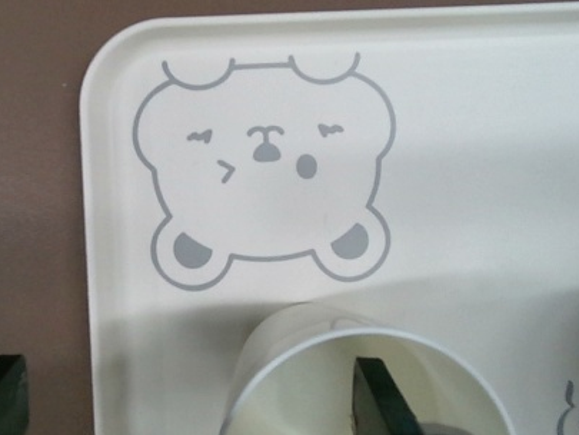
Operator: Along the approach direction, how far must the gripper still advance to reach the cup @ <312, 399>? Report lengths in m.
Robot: 0.050m in the pointing direction.
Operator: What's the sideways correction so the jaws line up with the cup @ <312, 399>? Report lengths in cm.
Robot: It's 4.5cm to the right.
